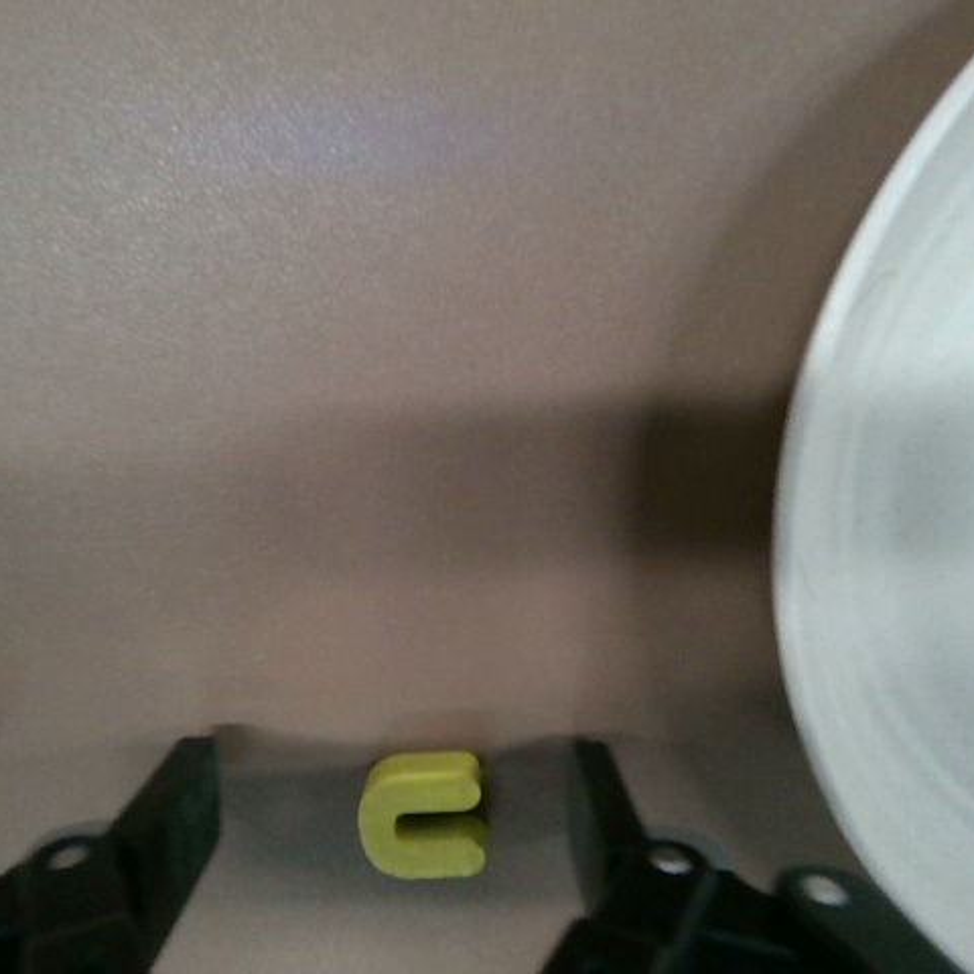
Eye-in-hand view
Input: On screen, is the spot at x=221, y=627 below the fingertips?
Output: no
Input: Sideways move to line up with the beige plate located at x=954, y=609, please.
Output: 3.9 inches right
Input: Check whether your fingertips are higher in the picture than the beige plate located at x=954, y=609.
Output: no
